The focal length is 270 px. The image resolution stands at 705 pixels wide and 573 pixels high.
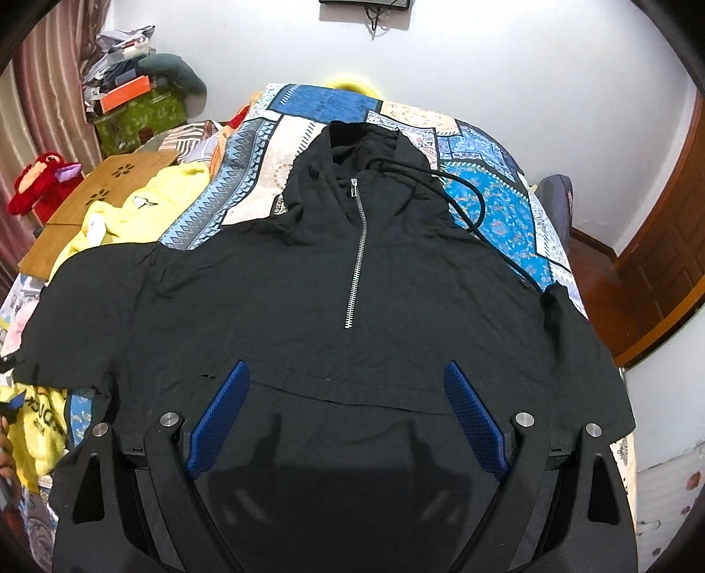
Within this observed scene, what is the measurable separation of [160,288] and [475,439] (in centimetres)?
32.8

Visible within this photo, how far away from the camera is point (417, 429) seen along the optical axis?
18.0 centimetres

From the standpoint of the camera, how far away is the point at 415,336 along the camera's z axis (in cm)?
23.0

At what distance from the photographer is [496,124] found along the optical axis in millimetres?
1020

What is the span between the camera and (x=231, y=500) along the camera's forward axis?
0.429 feet

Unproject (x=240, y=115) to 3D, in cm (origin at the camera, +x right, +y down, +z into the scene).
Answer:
(-23.2, -39.9, 48.8)

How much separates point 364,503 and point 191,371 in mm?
171

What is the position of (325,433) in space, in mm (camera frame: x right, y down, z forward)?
(-12, 100, 173)

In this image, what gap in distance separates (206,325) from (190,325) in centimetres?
2.0

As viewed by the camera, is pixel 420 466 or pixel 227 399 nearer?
pixel 227 399

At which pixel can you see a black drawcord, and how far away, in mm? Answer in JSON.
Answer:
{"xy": [482, 200], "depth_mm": 313}

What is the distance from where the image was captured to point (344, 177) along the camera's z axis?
355mm

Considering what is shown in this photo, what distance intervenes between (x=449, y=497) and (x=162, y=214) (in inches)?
20.96

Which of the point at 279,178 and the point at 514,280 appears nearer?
the point at 514,280

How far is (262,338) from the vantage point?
0.220m

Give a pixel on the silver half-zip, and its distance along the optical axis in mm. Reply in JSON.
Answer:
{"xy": [357, 265], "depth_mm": 276}

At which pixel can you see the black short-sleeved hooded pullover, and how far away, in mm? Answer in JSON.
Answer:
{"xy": [353, 309], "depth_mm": 244}

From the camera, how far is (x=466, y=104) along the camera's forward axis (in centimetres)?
99.1

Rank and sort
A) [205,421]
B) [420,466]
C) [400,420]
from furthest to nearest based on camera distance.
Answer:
[400,420]
[420,466]
[205,421]

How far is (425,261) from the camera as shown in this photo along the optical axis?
0.281 meters
